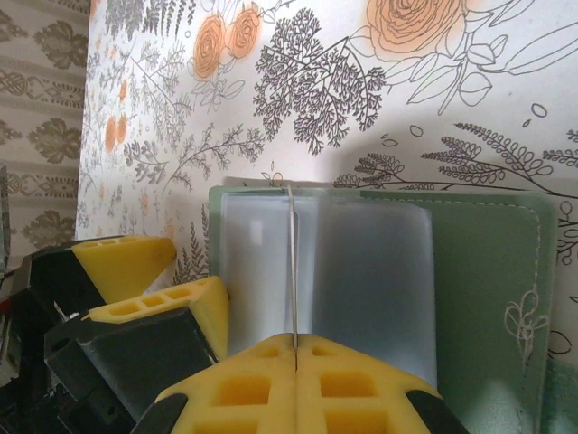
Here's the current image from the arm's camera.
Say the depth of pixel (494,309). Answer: Somewhere near 9.6 cm.
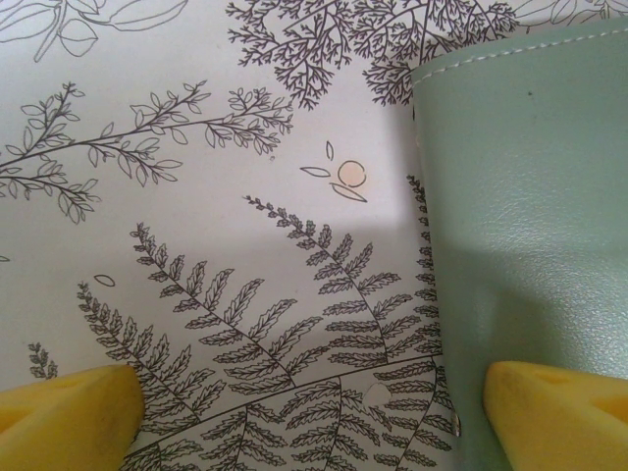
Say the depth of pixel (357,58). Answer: Somewhere near 10.4 cm.
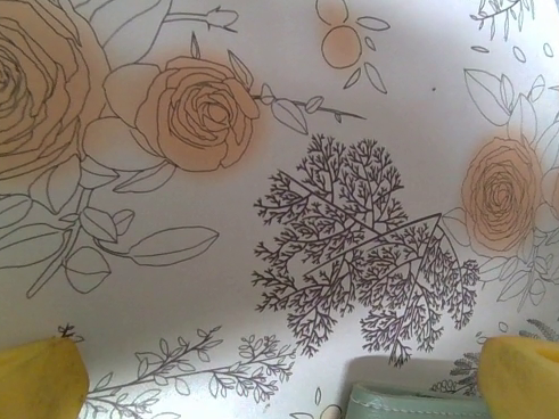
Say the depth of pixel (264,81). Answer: Somewhere near 10.8 cm.
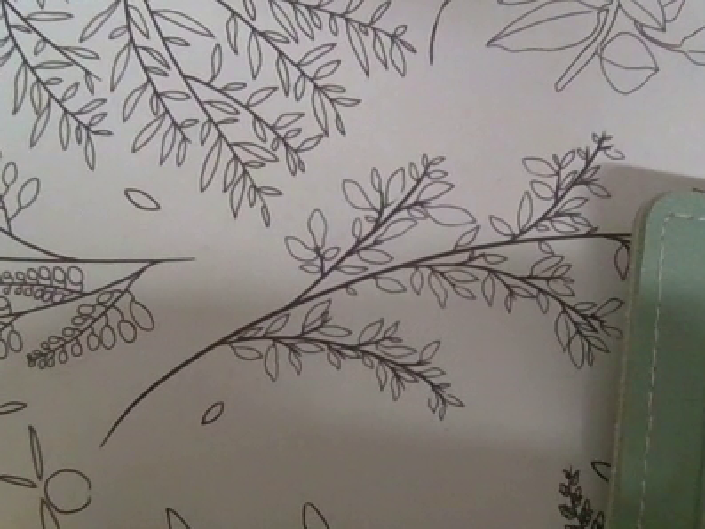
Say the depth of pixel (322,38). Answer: Somewhere near 11.0 cm.
